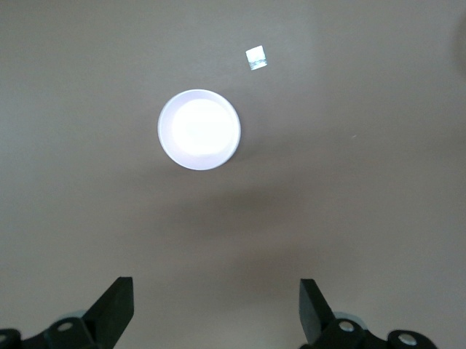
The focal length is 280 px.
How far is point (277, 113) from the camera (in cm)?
45.4
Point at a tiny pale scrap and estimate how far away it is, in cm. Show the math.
Position in the image: (255, 56)
Edges: (253, 48), (259, 67)
Size in pixels = sqrt((259 - 253)^2 + (67 - 48)^2) = 20 px
Real size ≈ 3.0 cm
Depth = focal length * real size / size in pixels = 280 * 3.0 / 20 = 42.0 cm
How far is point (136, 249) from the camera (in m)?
0.512
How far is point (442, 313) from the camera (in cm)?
56.5
